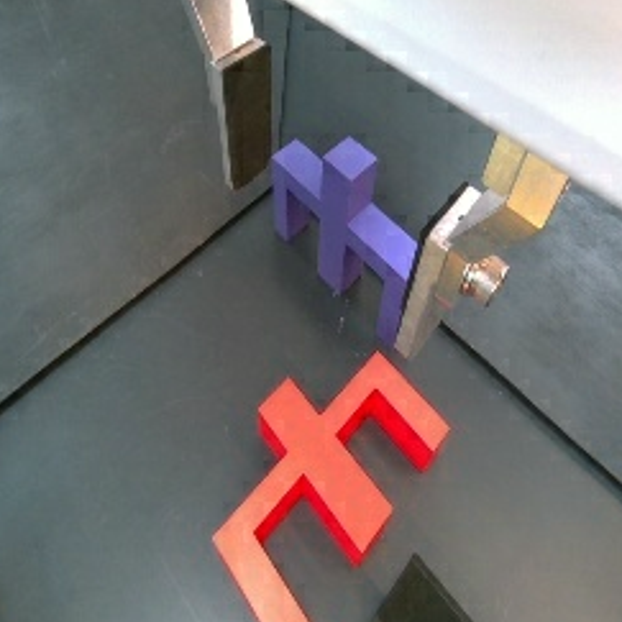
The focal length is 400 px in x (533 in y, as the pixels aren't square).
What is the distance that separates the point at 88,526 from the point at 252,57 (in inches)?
10.29

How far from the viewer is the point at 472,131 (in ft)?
1.147

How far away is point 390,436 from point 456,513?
0.061 m

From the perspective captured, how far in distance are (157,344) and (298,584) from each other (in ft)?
0.619

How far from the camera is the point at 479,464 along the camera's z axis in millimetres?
304

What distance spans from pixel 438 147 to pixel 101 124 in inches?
11.64

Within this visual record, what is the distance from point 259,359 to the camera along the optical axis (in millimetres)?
340

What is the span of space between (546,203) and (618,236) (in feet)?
0.890

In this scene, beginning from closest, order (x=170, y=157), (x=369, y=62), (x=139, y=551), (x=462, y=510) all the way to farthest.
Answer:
1. (x=139, y=551)
2. (x=462, y=510)
3. (x=170, y=157)
4. (x=369, y=62)

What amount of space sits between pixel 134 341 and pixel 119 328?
1.9 centimetres

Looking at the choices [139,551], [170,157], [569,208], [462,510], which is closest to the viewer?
[139,551]

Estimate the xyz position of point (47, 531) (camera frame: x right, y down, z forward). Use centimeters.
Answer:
(-18.2, 11.4, 26.6)

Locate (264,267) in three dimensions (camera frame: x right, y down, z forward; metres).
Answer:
(-0.045, -0.032, 0.390)

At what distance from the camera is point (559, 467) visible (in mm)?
306

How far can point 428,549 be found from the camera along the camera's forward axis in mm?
273

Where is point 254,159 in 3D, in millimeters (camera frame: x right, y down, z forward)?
(-21, -41, 147)

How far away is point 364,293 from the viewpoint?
0.380m

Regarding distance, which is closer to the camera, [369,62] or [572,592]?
[572,592]

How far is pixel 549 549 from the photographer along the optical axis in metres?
0.277

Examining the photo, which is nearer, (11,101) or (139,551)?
(139,551)

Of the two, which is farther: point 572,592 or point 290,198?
point 290,198

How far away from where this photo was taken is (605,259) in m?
0.302

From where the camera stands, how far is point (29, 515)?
0.270 meters
